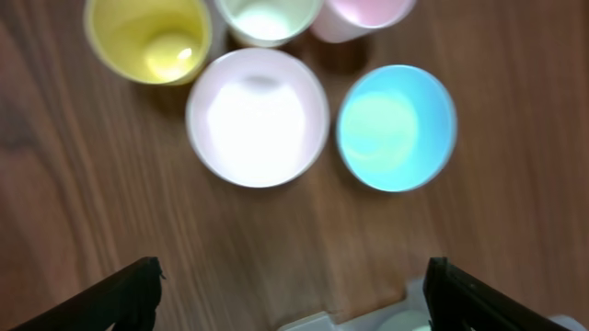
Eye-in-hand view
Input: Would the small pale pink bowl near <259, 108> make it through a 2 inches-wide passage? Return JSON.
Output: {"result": false}
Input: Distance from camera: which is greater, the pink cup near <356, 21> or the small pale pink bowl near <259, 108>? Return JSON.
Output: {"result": "small pale pink bowl"}
